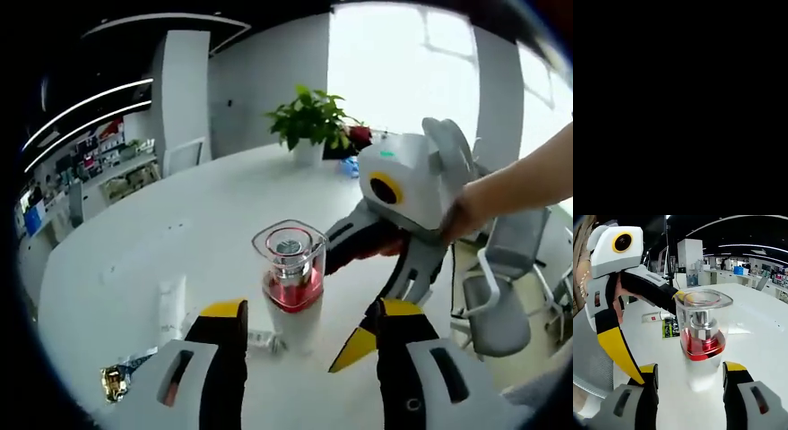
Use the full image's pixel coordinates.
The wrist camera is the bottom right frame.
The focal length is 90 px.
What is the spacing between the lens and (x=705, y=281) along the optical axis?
3.49 meters

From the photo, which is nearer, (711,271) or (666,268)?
(666,268)

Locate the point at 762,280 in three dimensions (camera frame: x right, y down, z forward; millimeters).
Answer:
(1648, -876, 1226)

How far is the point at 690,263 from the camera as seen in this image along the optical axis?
382.8 cm

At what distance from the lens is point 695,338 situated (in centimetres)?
7.3

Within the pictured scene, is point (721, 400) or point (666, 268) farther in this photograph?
point (666, 268)

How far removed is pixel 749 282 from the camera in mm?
2091

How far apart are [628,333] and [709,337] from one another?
0.33 m

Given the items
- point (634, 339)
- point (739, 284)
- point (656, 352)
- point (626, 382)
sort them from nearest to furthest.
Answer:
1. point (626, 382)
2. point (656, 352)
3. point (634, 339)
4. point (739, 284)

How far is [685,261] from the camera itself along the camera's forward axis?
3749 millimetres

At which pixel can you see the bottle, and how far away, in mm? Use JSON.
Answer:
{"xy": [702, 337], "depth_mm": 71}

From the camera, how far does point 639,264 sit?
0.12m

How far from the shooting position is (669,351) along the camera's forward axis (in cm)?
23.3

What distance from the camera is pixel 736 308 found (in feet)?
1.27

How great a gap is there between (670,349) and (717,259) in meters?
5.83

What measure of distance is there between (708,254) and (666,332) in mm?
6099

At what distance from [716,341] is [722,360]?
0.15 meters

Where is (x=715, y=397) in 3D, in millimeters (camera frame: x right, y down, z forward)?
(59, 136, 122)
